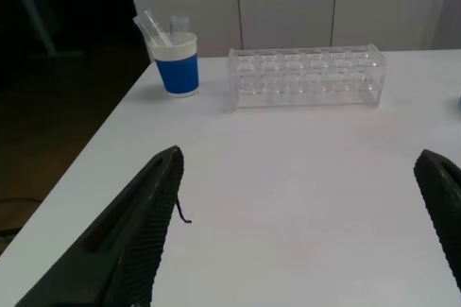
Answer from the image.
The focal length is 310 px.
The estimated width of the blue-and-white paper cup seen at <176, 58> is 6.4 centimetres.
The depth of the blue-and-white paper cup seen at <176, 58> is 48.3 centimetres.
The real-world length of the blue-and-white paper cup seen at <176, 58> comes to approximately 10.4 centimetres.
